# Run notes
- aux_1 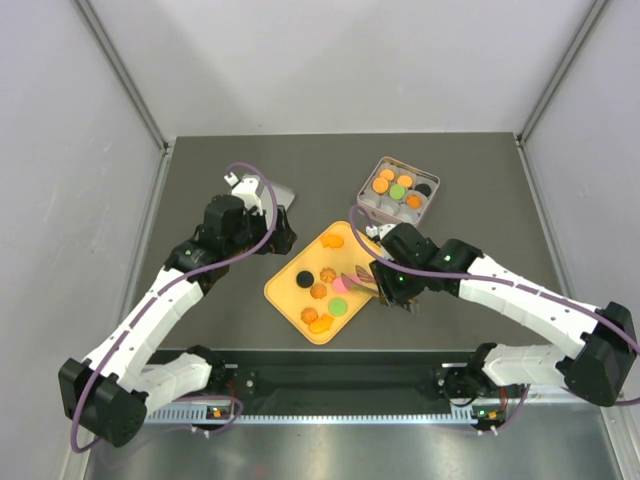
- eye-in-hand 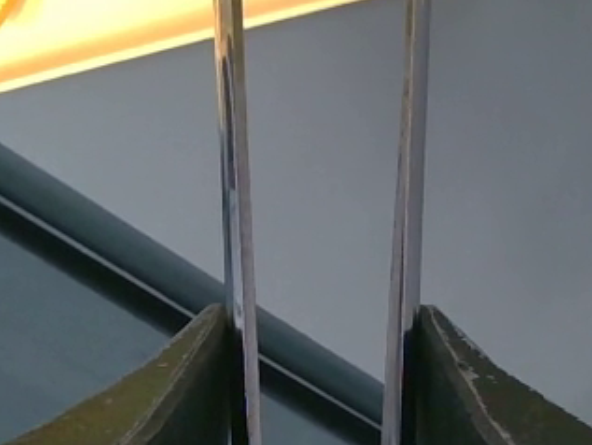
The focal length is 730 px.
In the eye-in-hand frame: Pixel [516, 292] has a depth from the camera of 26.1 centimetres.
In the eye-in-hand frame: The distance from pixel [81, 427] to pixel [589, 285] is 21.1 centimetres.
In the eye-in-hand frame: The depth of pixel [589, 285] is 25.4 centimetres.
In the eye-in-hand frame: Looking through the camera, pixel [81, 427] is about 8.6 centimetres away.
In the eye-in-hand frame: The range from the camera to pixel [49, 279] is 30.7 centimetres.
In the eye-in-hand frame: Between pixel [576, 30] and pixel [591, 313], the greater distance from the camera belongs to pixel [591, 313].
